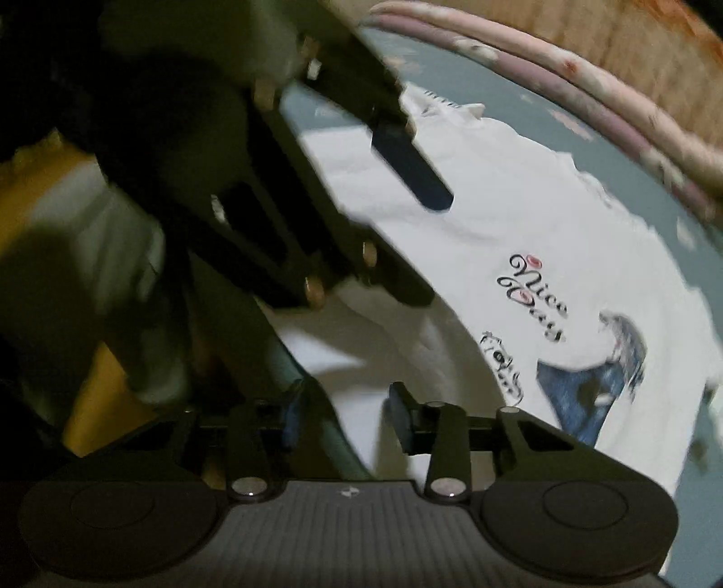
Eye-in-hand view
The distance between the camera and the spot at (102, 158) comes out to 0.069 meters.
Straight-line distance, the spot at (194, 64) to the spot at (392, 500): 0.130 meters.
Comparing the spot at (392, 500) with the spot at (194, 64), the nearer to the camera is the spot at (392, 500).
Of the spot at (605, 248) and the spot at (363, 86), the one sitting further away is the spot at (605, 248).
